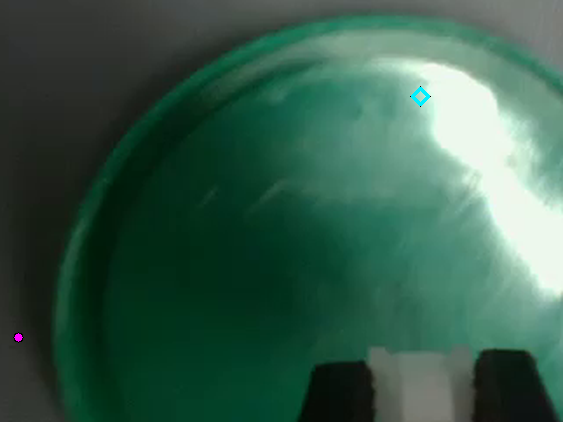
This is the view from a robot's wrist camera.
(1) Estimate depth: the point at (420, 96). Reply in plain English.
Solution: About 145 mm.
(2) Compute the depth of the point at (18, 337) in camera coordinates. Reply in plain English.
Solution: Close to 155 mm.
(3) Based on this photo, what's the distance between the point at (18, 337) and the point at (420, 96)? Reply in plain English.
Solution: Somewhere around 66 mm.
